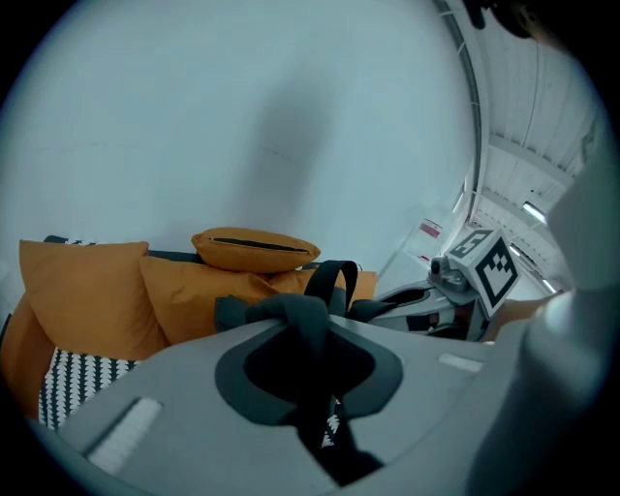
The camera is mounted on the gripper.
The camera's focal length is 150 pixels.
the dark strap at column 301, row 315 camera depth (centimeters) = 9
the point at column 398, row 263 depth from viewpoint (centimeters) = 112
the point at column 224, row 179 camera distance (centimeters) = 34
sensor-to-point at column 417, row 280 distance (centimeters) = 96
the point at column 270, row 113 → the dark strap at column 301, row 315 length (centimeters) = 46
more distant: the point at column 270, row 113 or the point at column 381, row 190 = point at column 381, row 190
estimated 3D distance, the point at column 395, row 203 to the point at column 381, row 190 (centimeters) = 20
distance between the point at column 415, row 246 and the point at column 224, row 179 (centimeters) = 133
